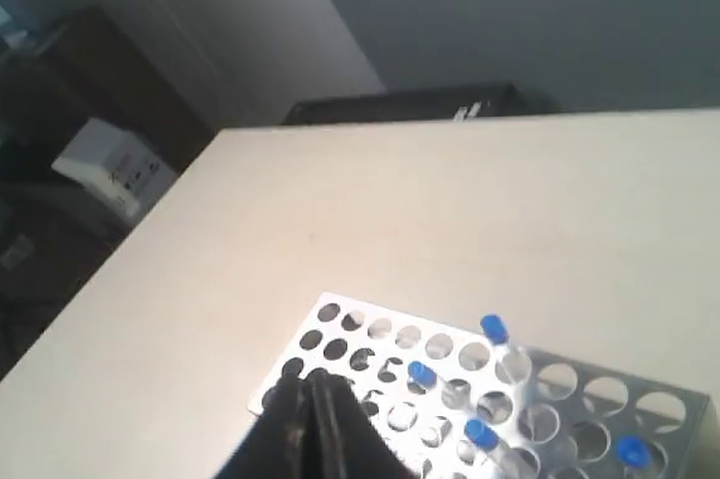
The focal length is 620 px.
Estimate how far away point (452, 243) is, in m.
0.615
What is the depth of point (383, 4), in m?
1.104
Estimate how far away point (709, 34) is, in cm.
80.2
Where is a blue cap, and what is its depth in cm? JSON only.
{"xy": [477, 430], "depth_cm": 36.2}
